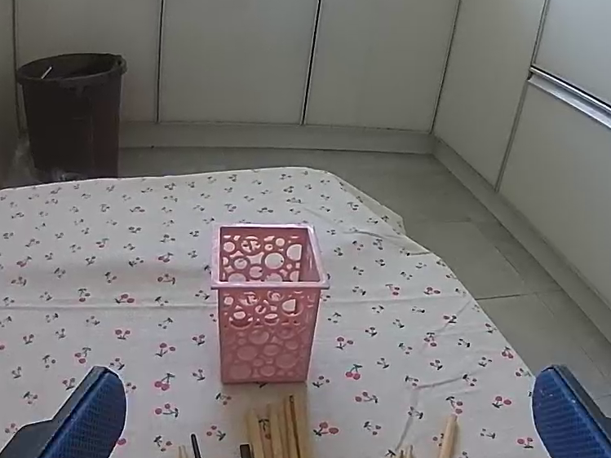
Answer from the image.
Q1. Would the horizontal pixel coordinate of the centre be larger than that of the cherry-print cloth at (57,279)?
A1. Yes.

Q2. If this photo were cropped to just its left half, would most of the cherry-print cloth at (57,279) survive the crop?
A2. Yes.

